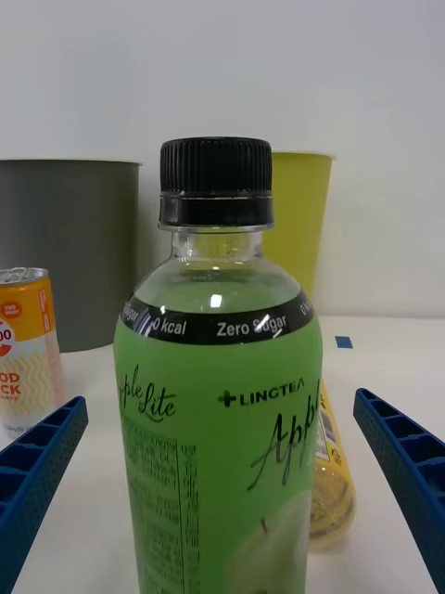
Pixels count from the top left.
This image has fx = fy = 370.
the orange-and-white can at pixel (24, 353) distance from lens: 0.273 meters
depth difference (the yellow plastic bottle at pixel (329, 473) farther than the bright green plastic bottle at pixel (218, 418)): 0.101 meters
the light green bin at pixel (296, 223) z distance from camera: 0.379 meters
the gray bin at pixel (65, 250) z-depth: 0.412 meters
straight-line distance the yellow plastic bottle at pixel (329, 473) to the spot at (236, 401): 0.133 meters
